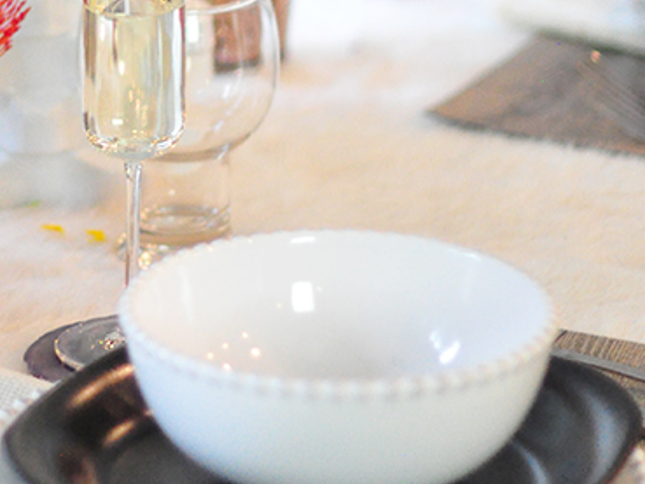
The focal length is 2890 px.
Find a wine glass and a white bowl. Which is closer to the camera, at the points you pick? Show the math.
Wine glass: at (131, 21), depth ≈ 125.7 cm
White bowl: at (338, 360), depth ≈ 113.7 cm
Compare the depths: 113.7 < 125.7
Answer: white bowl
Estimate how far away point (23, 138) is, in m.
1.488
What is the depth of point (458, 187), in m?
1.514
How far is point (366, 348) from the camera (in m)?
1.135
